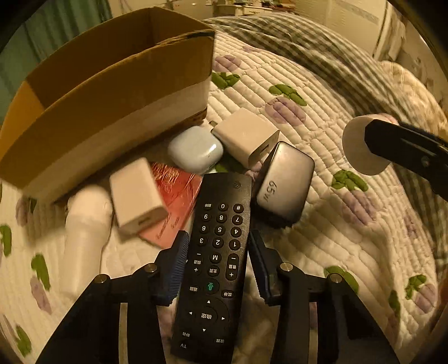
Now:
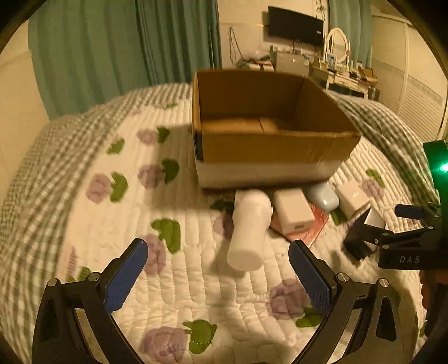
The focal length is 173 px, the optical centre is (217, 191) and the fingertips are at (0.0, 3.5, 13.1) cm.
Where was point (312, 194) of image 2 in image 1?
[172, 154]
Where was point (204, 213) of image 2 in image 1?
[59, 233]
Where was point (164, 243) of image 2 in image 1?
[41, 282]
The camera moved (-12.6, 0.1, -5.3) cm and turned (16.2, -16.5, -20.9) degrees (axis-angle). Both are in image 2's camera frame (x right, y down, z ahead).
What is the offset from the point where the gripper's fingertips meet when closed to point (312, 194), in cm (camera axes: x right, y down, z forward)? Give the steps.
In image 1: (172, 154)
Lens distortion: too large to triangulate
Depth ≈ 22.2 cm
Right of the camera ≈ 13.8 cm
Down from the camera ≈ 0.4 cm
From the fingertips = (right, down, depth) − fingertips = (13.8, 0.4, 22.2) − (0.0, 3.5, 13.1) = (13.8, -3.1, 9.1) cm
Between the fingers? no
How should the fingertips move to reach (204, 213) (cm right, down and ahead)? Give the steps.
In image 1: (59, 233)
Lens distortion: too large to triangulate
Depth ≈ 21.0 cm
Right of the camera = (x − centre x) × depth ÷ focal length = (204 − 217) × 21.0 ÷ 173 = -1.6 cm
Down from the camera = (y − centre y) × depth ÷ focal length = (213 − 191) × 21.0 ÷ 173 = 2.7 cm
From the fingertips = (right, down, depth) − fingertips = (-1.6, 2.7, 21.0) − (0.0, 3.5, 13.1) = (-1.6, -0.8, 7.9) cm
Between the fingers? no
